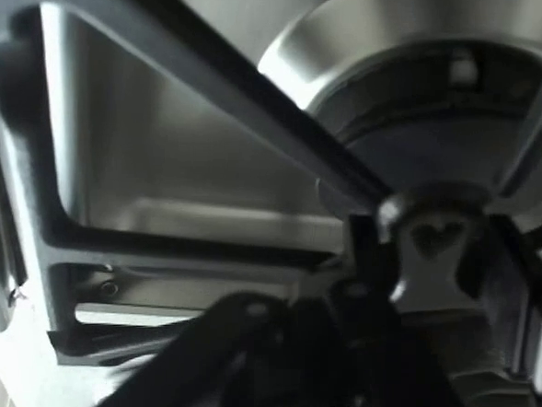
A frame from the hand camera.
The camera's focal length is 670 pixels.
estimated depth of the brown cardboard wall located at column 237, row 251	Not visible.
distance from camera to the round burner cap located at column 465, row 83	20 centimeters.
